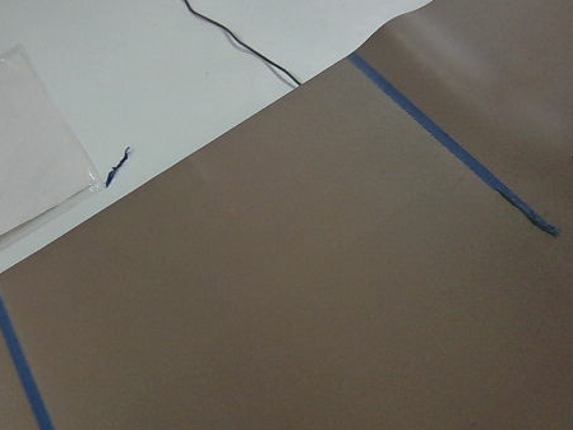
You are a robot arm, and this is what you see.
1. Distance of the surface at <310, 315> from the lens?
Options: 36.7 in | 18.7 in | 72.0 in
18.7 in
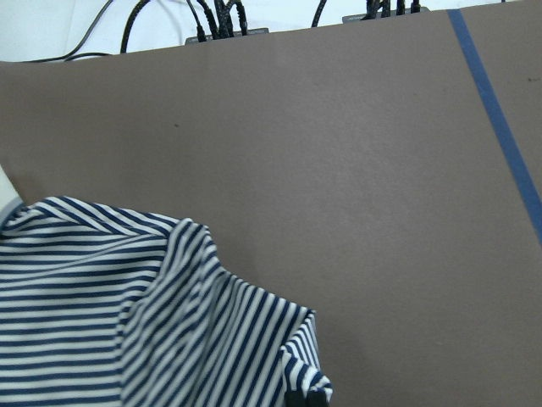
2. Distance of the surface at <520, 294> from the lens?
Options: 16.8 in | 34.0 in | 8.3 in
8.3 in
